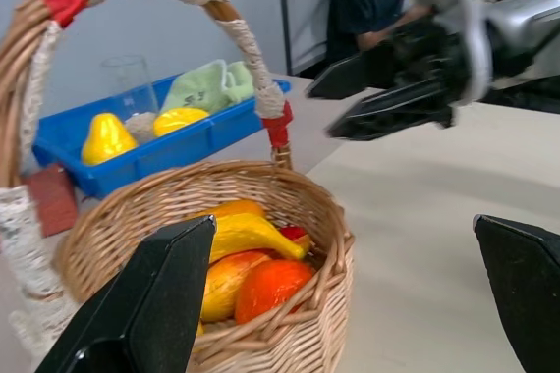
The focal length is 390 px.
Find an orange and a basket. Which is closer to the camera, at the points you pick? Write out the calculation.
Orange: pixel (271, 282), depth ~ 26.9 cm
Basket: pixel (253, 372), depth ~ 20.9 cm
Depths: 20.9 < 26.9
Closer to the camera: basket
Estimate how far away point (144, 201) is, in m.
0.312
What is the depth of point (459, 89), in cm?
25.3
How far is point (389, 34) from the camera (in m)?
0.270
